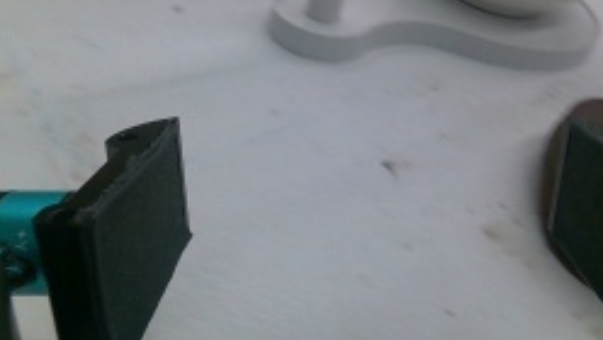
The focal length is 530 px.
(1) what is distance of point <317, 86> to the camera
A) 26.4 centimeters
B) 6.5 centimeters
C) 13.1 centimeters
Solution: A) 26.4 centimeters
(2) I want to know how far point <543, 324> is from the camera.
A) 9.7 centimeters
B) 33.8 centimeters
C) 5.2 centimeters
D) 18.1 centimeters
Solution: D) 18.1 centimeters
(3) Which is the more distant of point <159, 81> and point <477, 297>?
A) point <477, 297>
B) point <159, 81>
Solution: B) point <159, 81>
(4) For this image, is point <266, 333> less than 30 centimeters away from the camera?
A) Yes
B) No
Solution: A) Yes
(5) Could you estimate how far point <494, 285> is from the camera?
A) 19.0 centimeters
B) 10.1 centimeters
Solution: A) 19.0 centimeters
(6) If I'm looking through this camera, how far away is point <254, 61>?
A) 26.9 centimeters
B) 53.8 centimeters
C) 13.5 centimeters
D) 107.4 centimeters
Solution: A) 26.9 centimeters
